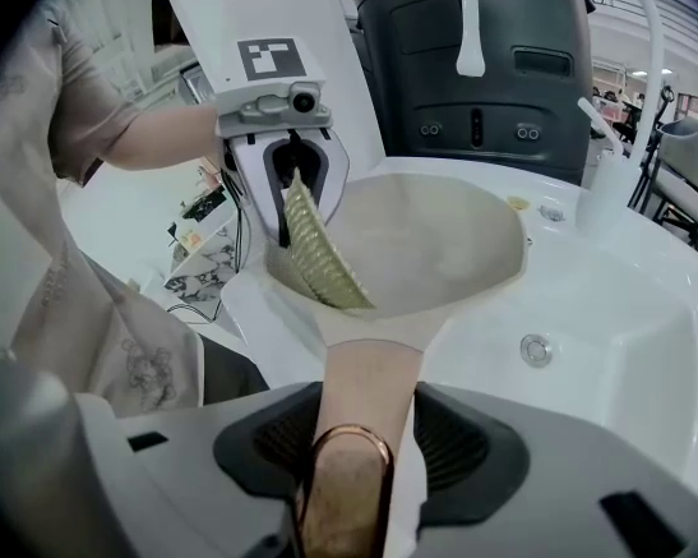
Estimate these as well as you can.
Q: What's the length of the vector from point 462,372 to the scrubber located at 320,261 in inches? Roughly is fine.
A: 6 inches
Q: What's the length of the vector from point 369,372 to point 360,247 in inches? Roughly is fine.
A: 9 inches
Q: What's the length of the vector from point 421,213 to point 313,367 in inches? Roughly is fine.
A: 11 inches
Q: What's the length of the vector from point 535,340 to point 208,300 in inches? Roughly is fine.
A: 32 inches
